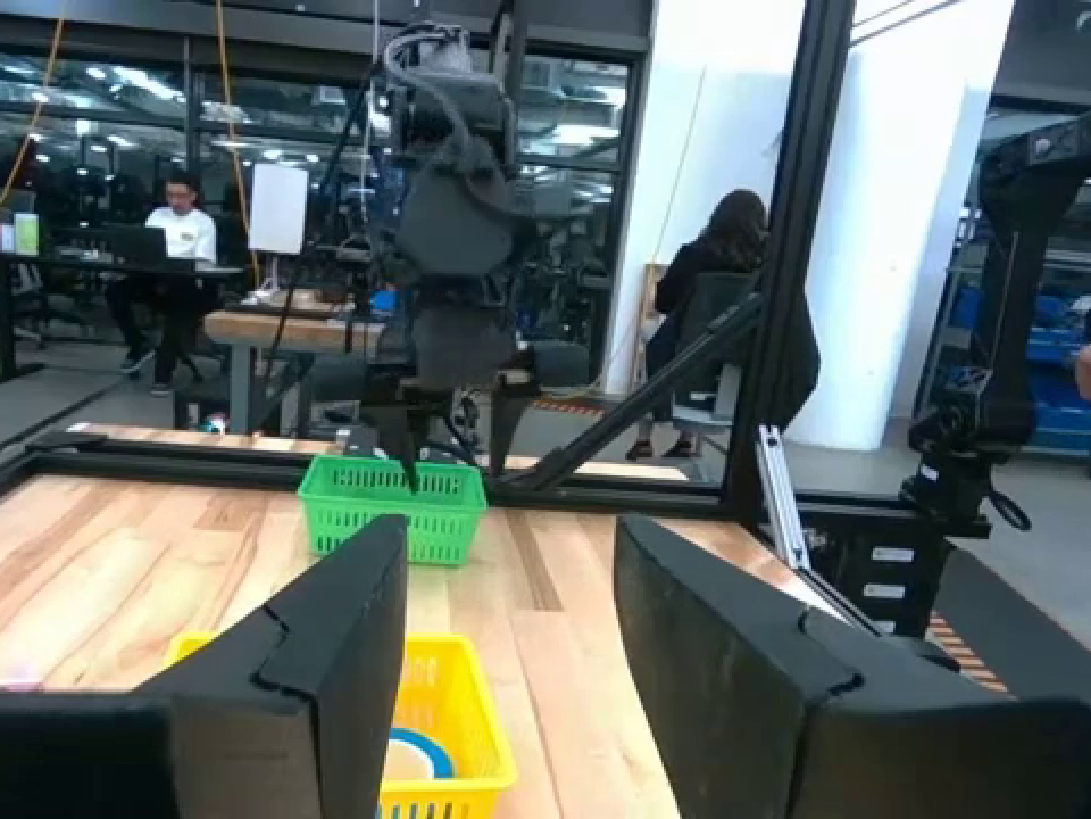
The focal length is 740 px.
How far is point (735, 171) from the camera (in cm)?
443.9
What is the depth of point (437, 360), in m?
0.439
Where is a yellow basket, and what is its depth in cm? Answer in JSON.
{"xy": [446, 704], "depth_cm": 38.8}
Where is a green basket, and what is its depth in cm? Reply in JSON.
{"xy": [355, 503], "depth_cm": 59.1}
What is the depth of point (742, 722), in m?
0.070
